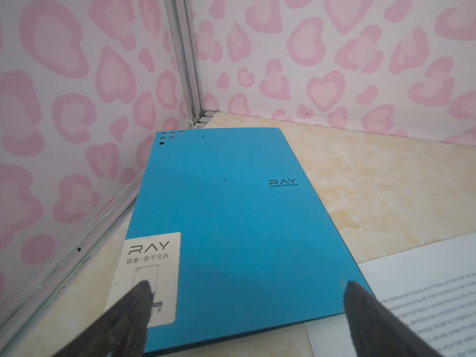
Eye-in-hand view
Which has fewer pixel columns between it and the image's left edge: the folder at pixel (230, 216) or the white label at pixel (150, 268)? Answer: the white label
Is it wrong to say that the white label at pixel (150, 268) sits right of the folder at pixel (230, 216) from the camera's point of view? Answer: yes
